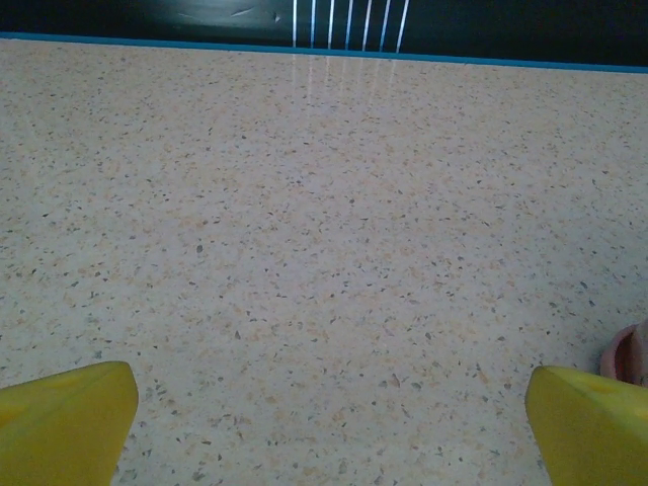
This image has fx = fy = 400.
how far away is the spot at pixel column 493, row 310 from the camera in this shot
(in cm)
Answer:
~20.0 centimeters
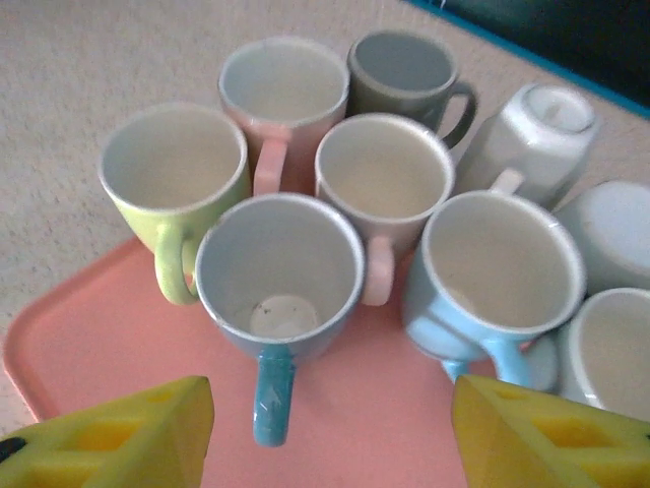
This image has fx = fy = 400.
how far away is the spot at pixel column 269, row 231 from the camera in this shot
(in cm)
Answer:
~22.2 centimeters
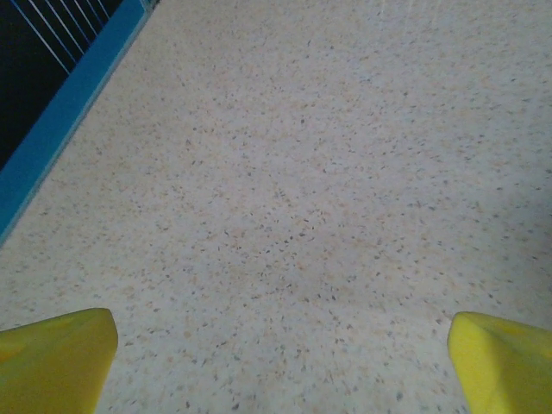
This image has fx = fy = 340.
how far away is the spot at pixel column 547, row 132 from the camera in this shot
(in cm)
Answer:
~25.8 centimeters
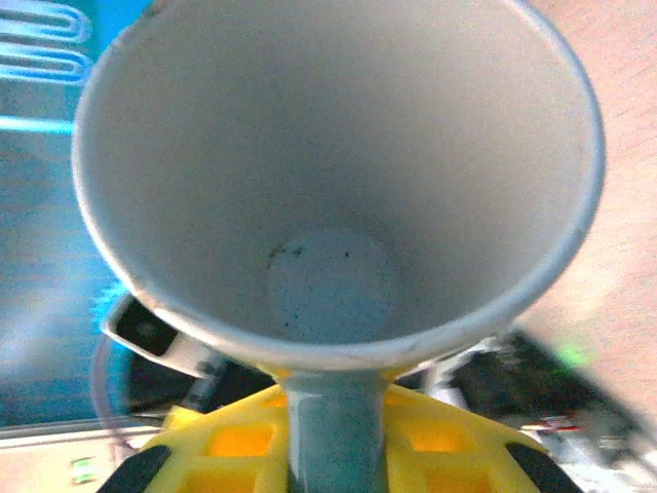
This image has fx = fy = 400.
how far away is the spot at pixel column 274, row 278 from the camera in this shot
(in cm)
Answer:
~14.0 centimeters
